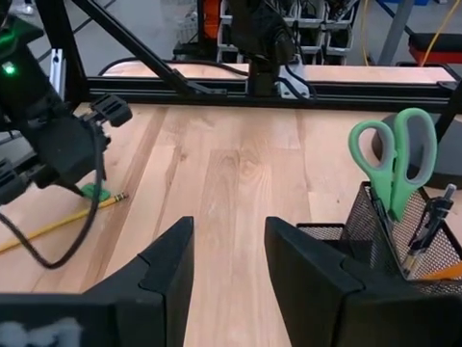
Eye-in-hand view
**Which is nearer the fingertip pads, the yellow pencil near [10, 245] or the green-handled scissors?**
the green-handled scissors

